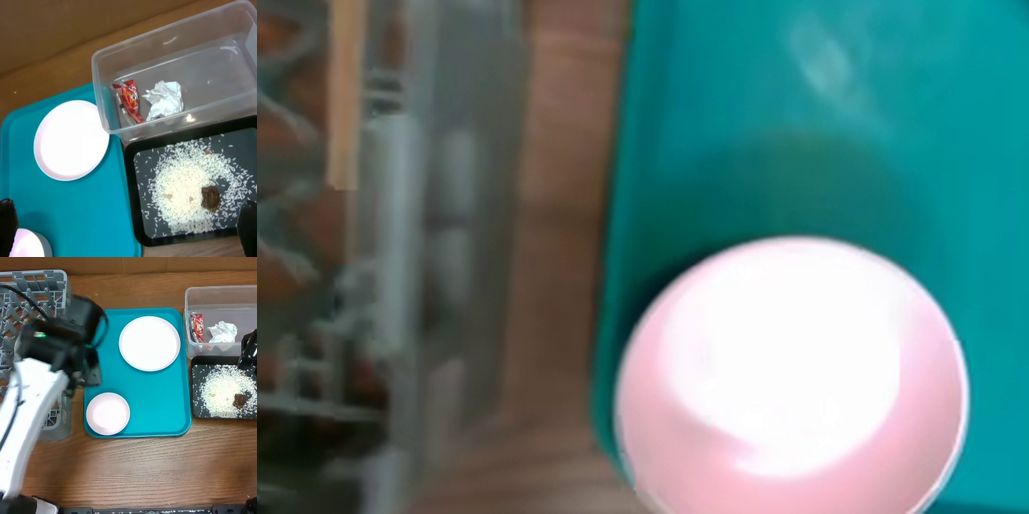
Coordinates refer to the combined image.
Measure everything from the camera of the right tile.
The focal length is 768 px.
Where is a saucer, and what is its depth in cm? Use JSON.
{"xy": [789, 392], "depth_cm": 29.8}
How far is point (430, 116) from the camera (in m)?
0.206
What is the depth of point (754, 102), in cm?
28.7
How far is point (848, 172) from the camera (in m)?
0.290
